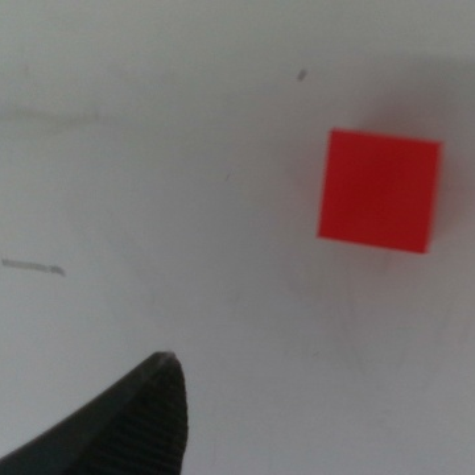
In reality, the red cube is 4.7 cm wide.
